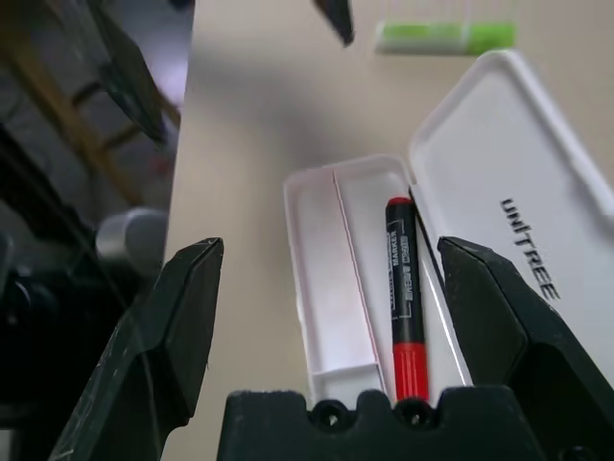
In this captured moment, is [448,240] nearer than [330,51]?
Yes

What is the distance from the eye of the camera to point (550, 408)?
0.241ft

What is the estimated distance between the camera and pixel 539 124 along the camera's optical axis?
0.176 meters

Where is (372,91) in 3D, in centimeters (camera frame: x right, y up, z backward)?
(5.8, 11.3, -30.6)

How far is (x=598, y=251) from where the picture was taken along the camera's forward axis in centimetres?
15.1

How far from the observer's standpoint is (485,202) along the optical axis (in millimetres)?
202

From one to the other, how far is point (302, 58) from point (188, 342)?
309 millimetres

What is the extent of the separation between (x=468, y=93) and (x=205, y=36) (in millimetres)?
276

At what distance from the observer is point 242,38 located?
0.366m

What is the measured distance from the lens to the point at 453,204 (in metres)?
0.222

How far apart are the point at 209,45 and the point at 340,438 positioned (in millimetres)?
391

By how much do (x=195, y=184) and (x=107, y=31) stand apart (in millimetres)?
164

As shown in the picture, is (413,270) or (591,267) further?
(413,270)

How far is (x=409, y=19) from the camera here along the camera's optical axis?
0.339 metres

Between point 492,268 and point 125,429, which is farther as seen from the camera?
point 492,268

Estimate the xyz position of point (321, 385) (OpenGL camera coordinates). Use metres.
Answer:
(0.011, -0.085, -0.207)

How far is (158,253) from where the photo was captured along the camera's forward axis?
17.14 inches

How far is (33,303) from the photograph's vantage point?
306 mm

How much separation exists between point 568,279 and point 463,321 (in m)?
0.091

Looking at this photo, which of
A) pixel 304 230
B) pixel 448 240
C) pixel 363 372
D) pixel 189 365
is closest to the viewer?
pixel 189 365

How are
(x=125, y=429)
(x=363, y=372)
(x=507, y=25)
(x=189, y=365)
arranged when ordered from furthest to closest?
(x=507, y=25), (x=363, y=372), (x=189, y=365), (x=125, y=429)

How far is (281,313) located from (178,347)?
15.3cm

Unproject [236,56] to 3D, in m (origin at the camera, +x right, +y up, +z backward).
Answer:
(-0.061, 0.165, -0.355)
